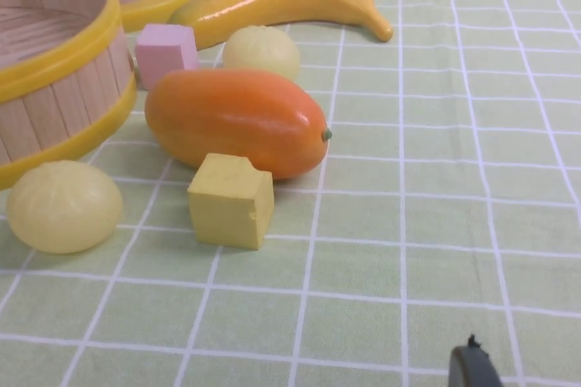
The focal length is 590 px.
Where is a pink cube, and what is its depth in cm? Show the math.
Position in the image: (166, 44)
Endpoints: (136, 60), (195, 45)
Apparent size = √((195 − 136)² + (60 − 45)²) = 61 px
Actual size ≈ 4.3 cm
Distance = focal length × actual size ÷ apparent size = 590 × 4.3 ÷ 61 = 41.6 cm
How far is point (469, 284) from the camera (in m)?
0.290
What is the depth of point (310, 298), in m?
0.286
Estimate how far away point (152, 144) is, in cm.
38.6
